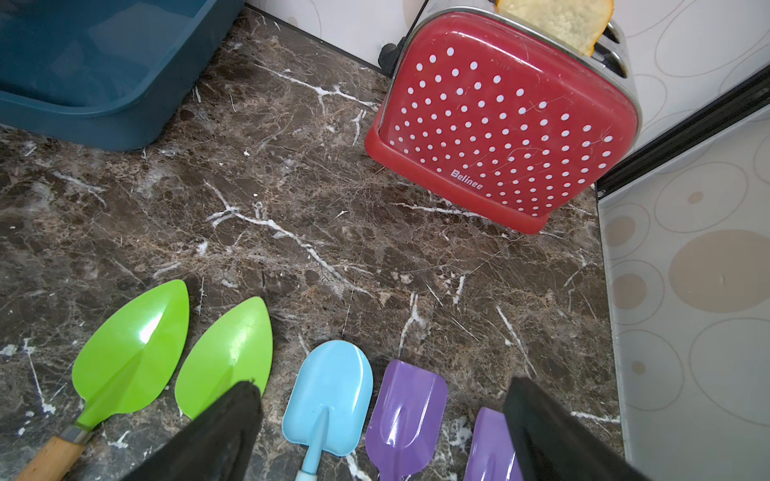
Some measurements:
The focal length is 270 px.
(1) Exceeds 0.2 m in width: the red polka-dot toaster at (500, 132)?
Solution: Yes
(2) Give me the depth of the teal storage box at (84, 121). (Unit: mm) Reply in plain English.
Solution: Relative to the camera, the teal storage box at (84, 121) sits at a depth of 236 mm.
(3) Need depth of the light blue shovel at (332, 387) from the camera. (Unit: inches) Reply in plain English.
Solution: From where the picture was taken, the light blue shovel at (332, 387) is about 10.0 in away.
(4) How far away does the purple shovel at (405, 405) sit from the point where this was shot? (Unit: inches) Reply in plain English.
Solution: Looking through the camera, the purple shovel at (405, 405) is about 10.2 in away.
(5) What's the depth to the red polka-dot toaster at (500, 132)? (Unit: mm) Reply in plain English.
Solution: From the viewpoint of this photo, the red polka-dot toaster at (500, 132) is 281 mm away.
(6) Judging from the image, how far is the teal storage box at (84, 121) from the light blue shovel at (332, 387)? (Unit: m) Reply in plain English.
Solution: The direct distance between the teal storage box at (84, 121) and the light blue shovel at (332, 387) works out to 0.314 m.
